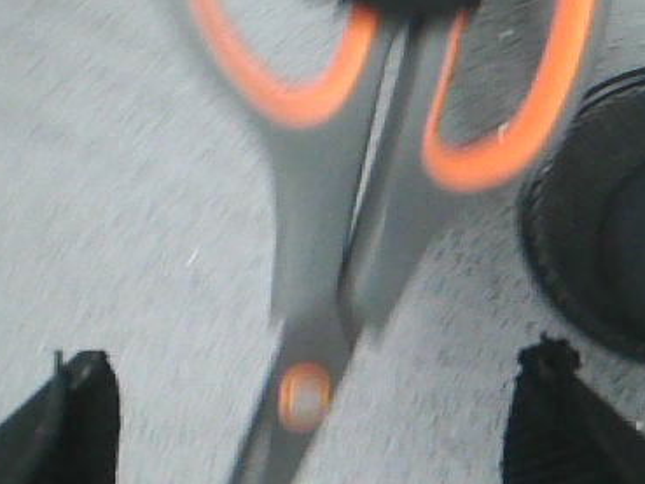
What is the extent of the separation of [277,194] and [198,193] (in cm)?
30.9

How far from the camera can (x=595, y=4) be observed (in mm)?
127

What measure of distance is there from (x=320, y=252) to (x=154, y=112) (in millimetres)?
343

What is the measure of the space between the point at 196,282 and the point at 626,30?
0.238 m

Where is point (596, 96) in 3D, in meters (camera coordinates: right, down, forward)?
(0.085, -0.045, 0.267)

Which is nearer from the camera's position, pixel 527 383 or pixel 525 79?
pixel 527 383

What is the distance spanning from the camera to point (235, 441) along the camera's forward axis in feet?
1.389

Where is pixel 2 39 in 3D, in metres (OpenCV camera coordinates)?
(-0.205, -0.130, 0.544)

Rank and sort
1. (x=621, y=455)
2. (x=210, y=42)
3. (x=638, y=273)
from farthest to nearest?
(x=638, y=273)
(x=210, y=42)
(x=621, y=455)

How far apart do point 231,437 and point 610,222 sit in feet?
0.669

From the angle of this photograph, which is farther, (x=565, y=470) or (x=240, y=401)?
(x=240, y=401)

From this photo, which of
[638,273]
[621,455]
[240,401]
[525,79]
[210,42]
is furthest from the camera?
[240,401]

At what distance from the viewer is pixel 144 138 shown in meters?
0.476

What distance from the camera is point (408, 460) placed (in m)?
0.380

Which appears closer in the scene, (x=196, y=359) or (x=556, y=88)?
(x=556, y=88)

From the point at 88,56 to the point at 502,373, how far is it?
30.4 cm

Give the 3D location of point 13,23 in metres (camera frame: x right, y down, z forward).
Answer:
(-0.198, -0.139, 0.542)

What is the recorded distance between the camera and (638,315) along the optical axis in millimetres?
341

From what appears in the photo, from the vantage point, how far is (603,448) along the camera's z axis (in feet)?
0.298

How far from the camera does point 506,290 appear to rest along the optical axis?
0.368m

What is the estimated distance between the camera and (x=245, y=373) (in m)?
0.426

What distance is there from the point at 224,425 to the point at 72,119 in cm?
20.5

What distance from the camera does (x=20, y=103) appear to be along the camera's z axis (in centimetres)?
52.8
